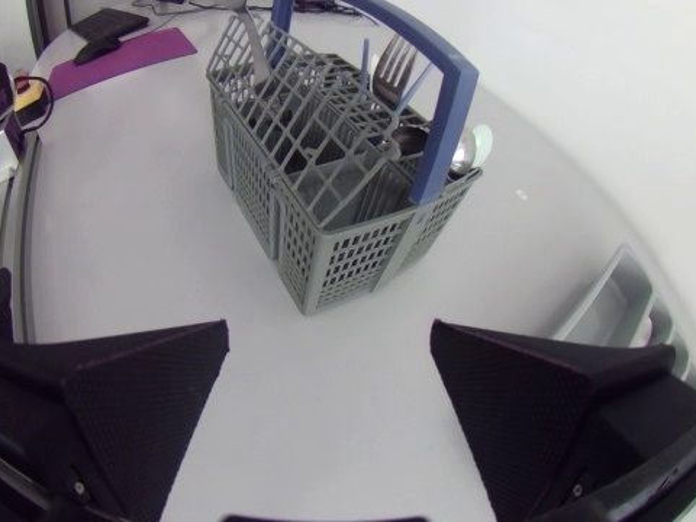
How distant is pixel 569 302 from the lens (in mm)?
339

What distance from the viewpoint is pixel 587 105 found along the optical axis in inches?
18.84

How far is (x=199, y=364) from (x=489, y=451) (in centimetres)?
7.9

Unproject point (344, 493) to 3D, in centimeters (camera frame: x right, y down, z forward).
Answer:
(-0.1, 17.0, 19.7)

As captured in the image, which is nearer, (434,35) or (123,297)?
(434,35)

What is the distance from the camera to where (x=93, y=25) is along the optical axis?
1.936 feet

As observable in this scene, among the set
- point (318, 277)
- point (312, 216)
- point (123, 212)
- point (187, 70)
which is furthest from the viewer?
point (187, 70)

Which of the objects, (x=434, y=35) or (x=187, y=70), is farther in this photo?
(x=187, y=70)

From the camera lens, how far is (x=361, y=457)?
21.6 cm

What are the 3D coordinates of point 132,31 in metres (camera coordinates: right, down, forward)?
(-0.579, -0.618, 0.584)

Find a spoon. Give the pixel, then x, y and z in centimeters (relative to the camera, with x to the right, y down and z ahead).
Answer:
[471,145], at (8.9, -8.1, 21.4)

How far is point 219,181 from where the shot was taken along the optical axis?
337 millimetres

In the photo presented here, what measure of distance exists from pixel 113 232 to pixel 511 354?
13.68 inches

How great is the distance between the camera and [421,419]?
0.24 m

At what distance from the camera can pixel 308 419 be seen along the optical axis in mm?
226

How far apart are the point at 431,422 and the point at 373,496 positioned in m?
0.08

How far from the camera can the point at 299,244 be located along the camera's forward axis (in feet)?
0.70

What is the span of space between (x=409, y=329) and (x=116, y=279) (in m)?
0.27
